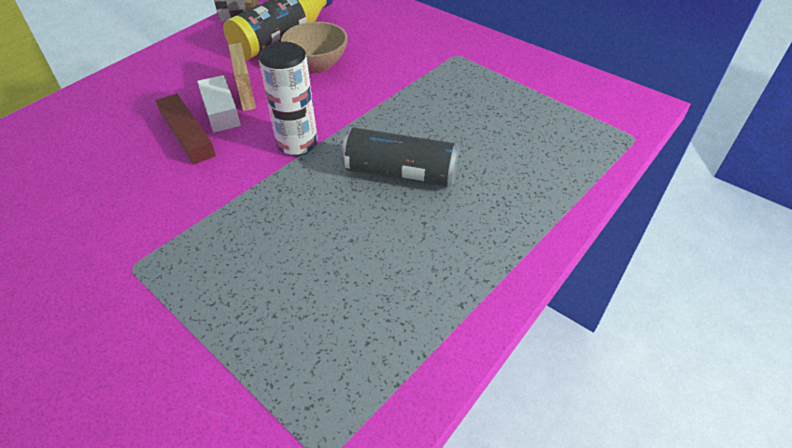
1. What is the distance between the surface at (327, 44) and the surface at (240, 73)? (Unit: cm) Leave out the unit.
17.9
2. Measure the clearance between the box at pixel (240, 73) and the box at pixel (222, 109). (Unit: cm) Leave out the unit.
1.0
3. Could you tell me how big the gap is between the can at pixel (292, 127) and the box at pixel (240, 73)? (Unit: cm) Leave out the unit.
7.5
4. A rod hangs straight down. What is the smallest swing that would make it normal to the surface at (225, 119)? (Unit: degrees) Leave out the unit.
90
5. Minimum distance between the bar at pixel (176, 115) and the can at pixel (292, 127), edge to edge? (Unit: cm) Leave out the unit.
7.7
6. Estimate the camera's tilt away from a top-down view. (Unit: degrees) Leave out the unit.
42
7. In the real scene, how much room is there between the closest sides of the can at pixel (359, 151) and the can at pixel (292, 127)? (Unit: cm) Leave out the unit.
5.0
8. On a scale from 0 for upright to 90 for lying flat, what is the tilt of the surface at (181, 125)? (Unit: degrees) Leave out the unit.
90
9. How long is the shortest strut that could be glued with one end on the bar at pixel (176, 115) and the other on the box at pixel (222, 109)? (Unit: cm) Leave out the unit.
1.5
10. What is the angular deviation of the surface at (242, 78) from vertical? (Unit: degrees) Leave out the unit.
1
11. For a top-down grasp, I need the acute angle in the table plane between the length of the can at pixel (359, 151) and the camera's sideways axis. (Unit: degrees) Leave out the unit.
14
